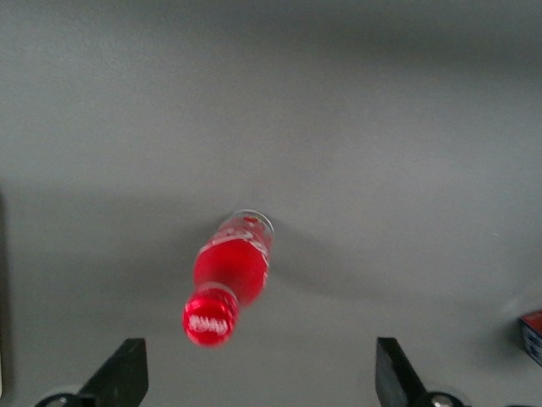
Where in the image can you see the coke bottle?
(229,276)

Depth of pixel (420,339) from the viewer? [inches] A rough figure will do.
15 inches.

